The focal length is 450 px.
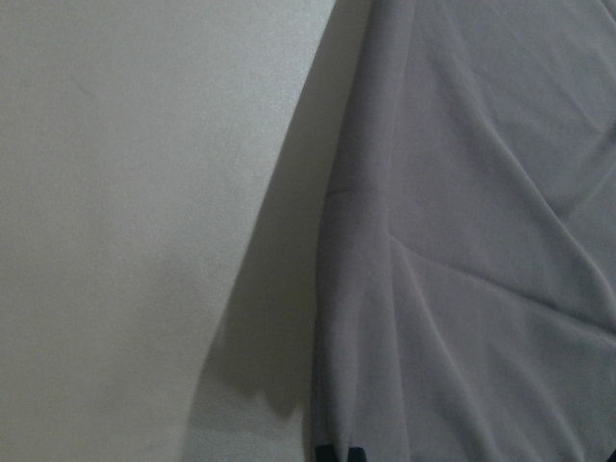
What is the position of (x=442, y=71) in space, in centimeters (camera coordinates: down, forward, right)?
(-9.2, 25.5, 7.6)

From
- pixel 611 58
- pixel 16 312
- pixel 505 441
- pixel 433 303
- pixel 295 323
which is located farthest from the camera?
pixel 611 58

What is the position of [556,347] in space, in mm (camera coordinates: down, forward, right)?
(75, 293, 163)

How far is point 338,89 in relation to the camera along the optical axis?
218mm

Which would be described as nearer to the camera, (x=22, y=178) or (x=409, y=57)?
(x=22, y=178)

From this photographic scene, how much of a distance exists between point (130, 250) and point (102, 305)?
0.021m

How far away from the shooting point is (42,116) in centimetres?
15.2

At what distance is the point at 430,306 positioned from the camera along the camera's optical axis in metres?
0.236

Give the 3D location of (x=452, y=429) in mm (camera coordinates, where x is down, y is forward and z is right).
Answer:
(103, 234, 76)

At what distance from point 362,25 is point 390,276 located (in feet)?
0.422

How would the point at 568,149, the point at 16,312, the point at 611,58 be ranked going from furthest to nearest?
the point at 611,58
the point at 568,149
the point at 16,312

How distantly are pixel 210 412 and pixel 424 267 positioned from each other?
5.08 inches

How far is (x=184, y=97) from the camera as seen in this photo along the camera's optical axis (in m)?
0.178

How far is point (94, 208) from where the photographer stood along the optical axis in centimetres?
15.8

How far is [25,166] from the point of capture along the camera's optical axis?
14.8 centimetres

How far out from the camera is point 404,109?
0.238 m

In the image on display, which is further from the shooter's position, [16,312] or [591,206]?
[591,206]

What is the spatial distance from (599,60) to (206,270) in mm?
355

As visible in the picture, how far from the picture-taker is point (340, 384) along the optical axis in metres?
0.172

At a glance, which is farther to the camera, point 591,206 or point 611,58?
point 611,58

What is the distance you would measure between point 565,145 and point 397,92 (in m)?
0.159

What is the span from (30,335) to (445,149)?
21.4 centimetres

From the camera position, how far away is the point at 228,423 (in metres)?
0.177
